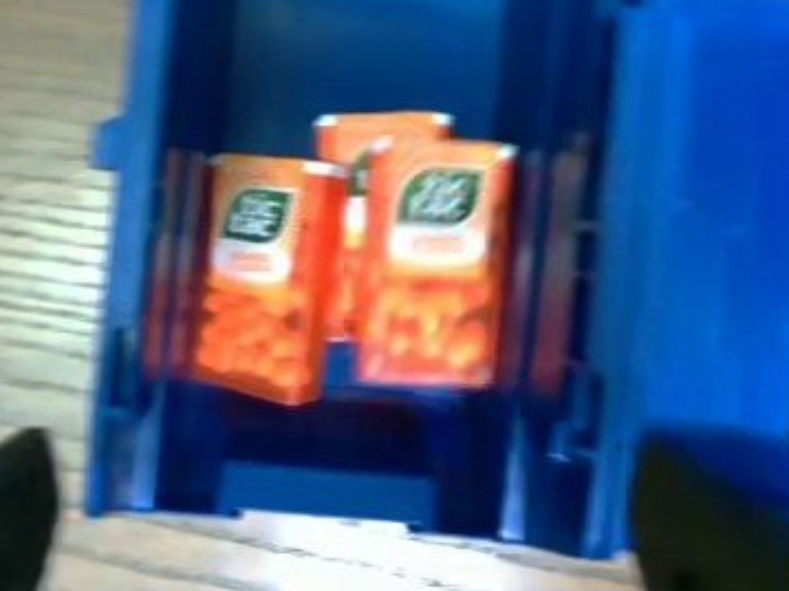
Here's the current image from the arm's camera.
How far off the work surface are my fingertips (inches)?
I'd estimate 4.7 inches.
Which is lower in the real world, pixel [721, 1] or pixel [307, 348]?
It's pixel [721, 1].
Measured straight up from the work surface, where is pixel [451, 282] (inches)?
Its height is 1.4 inches.
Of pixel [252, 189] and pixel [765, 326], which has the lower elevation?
Pixel [765, 326] is lower.
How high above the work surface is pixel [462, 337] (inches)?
Its height is 1.4 inches.
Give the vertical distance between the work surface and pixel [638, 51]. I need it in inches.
Its height is 3.3 inches.
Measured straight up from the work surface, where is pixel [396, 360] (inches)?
It's 1.4 inches up.
